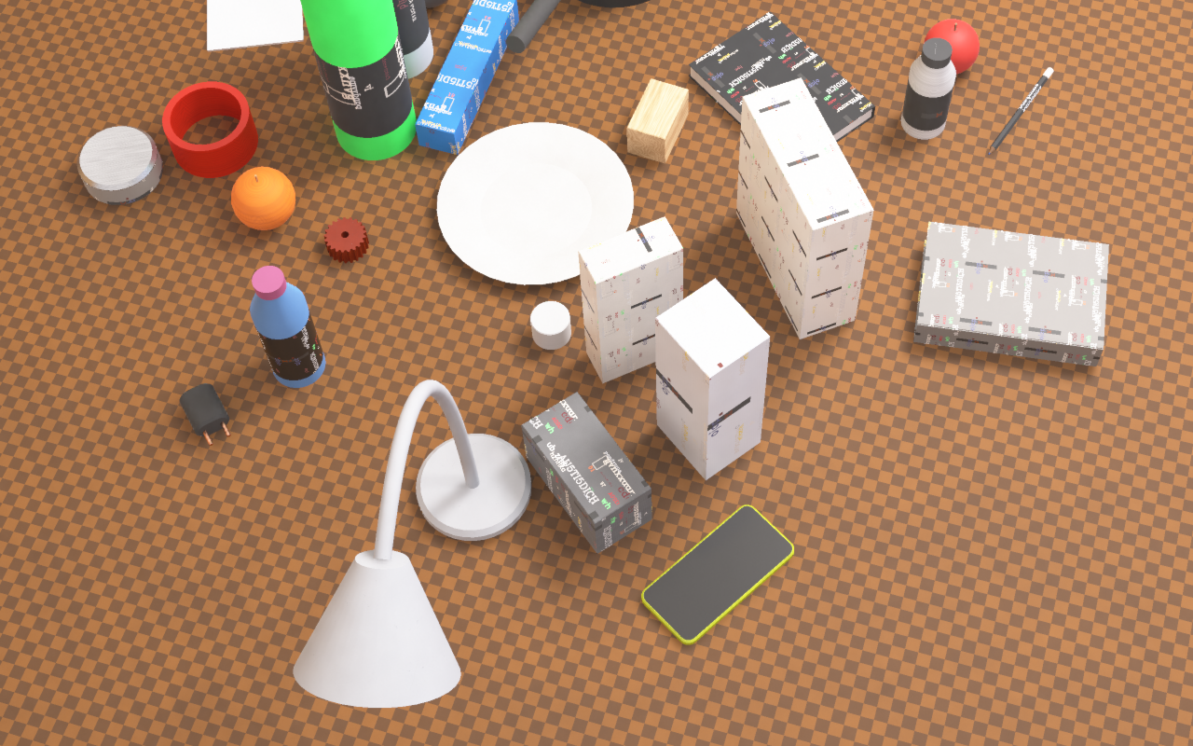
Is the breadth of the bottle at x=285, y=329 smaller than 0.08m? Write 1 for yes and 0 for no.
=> 1
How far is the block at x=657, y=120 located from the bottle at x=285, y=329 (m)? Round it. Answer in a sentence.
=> The block at x=657, y=120 and the bottle at x=285, y=329 sit about 0.5m from each other.
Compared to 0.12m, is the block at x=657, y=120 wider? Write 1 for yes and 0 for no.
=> 0
